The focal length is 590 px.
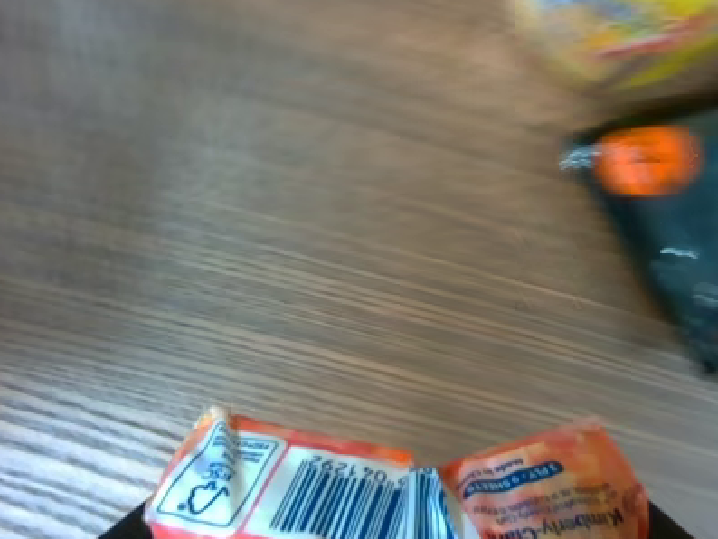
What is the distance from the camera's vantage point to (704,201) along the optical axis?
0.488 ft

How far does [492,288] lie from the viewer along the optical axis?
17.2 centimetres

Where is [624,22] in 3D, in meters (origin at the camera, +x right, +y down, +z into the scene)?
(0.076, -0.070, 0.163)

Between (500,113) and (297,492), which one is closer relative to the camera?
(297,492)

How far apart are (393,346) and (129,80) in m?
0.11

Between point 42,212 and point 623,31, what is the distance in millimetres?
179

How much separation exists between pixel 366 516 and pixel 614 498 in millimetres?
29

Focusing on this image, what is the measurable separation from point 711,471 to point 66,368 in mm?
201

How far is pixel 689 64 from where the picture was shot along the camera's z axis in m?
0.16

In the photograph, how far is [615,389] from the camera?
170mm

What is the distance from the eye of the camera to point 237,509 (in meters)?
0.07

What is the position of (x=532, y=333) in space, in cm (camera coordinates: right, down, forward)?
(5.2, 1.9, 17.1)

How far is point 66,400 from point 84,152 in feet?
0.25

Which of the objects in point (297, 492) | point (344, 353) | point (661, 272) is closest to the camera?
point (297, 492)

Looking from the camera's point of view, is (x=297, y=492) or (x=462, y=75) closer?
(x=297, y=492)

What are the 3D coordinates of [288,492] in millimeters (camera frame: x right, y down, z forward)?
(-8, 26, 67)

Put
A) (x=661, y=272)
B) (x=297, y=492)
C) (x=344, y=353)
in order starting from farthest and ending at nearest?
1. (x=344, y=353)
2. (x=661, y=272)
3. (x=297, y=492)

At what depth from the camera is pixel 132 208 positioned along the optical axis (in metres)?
0.18

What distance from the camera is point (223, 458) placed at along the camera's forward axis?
0.229ft

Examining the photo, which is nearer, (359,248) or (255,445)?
(255,445)

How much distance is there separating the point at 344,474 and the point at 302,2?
0.474 feet

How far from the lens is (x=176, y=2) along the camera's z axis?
175 millimetres

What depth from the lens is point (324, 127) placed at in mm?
173
